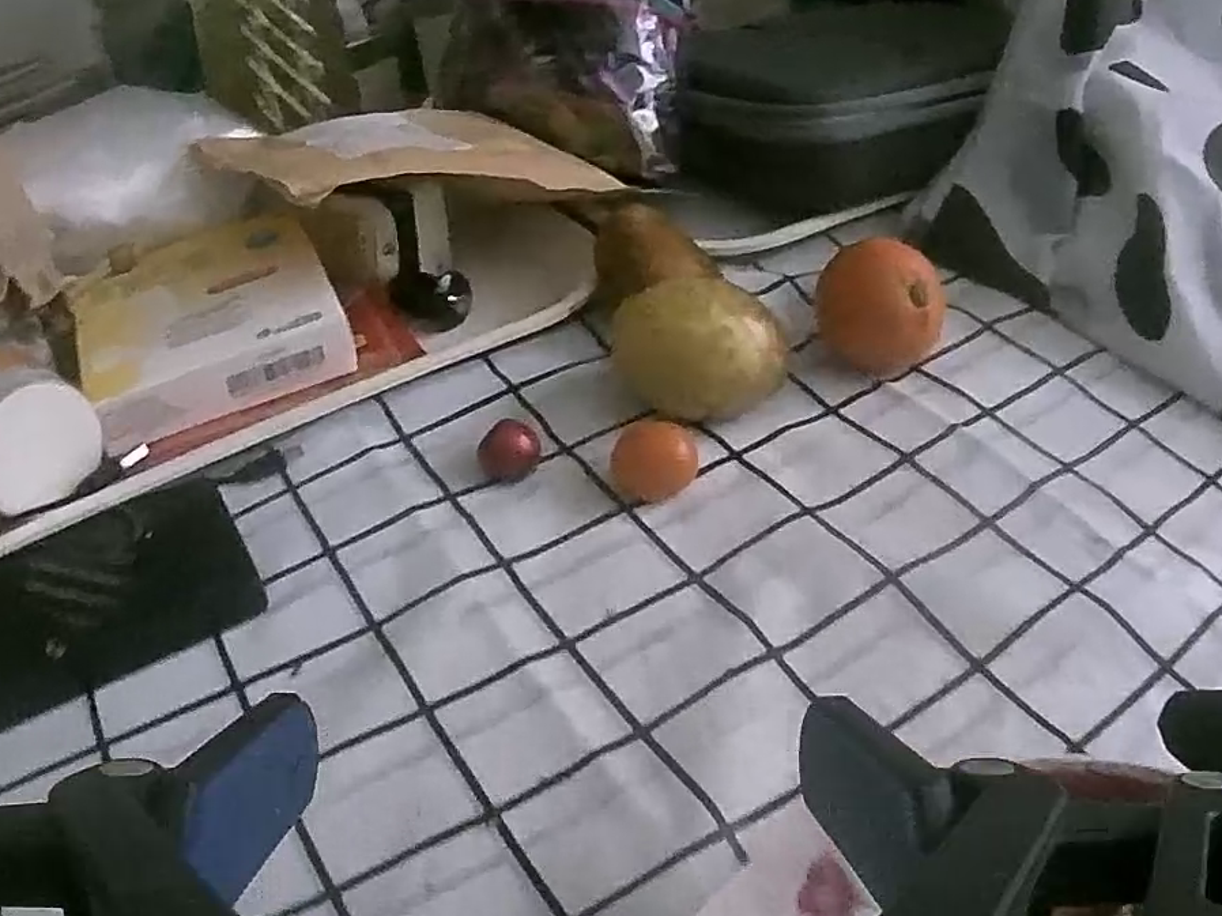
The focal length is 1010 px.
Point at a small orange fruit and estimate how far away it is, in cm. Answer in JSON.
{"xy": [881, 302], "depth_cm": 35.3}
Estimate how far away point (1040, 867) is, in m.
0.079
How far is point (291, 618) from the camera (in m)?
0.309
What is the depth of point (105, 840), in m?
0.082
